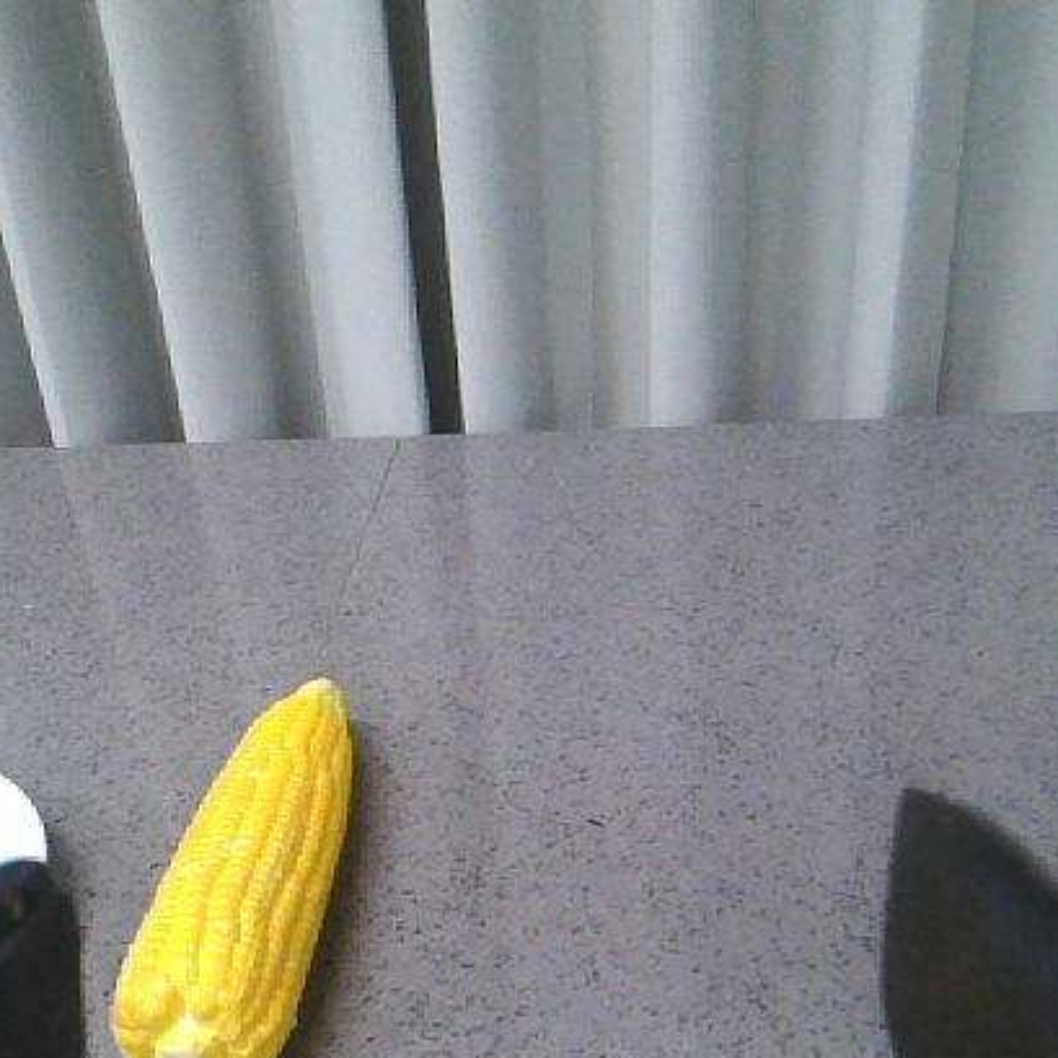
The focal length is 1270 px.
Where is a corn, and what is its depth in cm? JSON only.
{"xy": [218, 958], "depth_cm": 34.5}
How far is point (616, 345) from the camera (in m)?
0.764
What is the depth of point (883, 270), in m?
0.710
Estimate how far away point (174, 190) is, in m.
0.730
